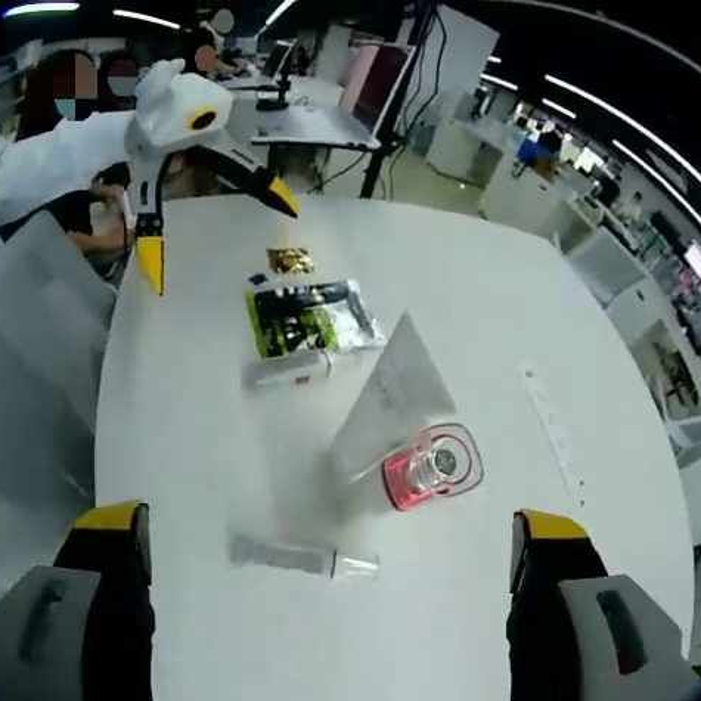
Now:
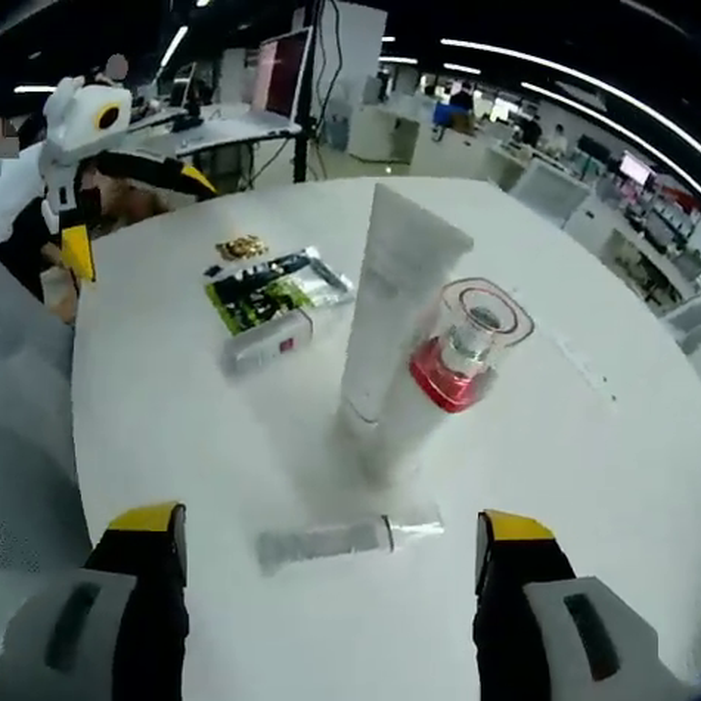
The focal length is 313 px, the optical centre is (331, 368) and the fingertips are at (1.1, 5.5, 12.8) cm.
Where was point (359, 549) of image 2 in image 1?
[306, 570]
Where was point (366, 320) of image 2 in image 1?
[365, 412]
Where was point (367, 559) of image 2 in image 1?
[311, 579]
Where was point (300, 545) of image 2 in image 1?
[263, 553]
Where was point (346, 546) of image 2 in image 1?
[297, 565]
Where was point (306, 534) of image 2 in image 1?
[269, 546]
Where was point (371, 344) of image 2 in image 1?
[363, 430]
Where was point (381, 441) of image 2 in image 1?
[351, 496]
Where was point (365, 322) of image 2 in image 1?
[364, 412]
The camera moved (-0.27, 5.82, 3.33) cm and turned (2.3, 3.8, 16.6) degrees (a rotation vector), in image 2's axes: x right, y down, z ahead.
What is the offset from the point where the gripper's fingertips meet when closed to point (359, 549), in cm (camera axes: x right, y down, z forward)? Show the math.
Same point in image 1: (306, 570)
Lens distortion: too large to triangulate
Depth by eye ~ 17.3 cm
Right of the camera ~ 1.8 cm
Down from the camera ~ 11.5 cm
Offset = (right, down, depth) - fingertips = (1.8, 11.5, 17.3) - (1.1, 5.5, 12.8) = (0.7, 6.0, 4.5) cm
Between the fingers? no
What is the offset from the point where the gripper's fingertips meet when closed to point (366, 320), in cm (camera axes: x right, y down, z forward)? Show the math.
Same point in image 1: (365, 412)
Lens distortion: small
With the camera's turn undone = (365, 412) rotated by (-2.3, -3.8, -16.6) degrees = (357, 416)
Shift in y = 416 - 320 = 96 px
Pixels from centre = 416 - 368 = 48 px
Depth = (focal length * move down - pixels from centre * move ahead) / shift = (313 * 5.82 - 48 * 3.33) / 96 = (1821.66 - 159.84) / 96 = 1661.82 / 96 = 17.3 cm
Right of the camera = (x - centre x) * depth / focal length = (366 - 331) * 17.3 / 313 = 1.9 cm
Down from the camera = (y - centre y) * depth / focal length = (320 - 368) * 17.3 / 313 = -2.7 cm
Offset = (right, down, depth) - fingertips = (1.9, -2.7, 17.3) - (1.1, 5.5, 12.8) = (0.8, -8.2, 4.5) cm
Between the fingers? no
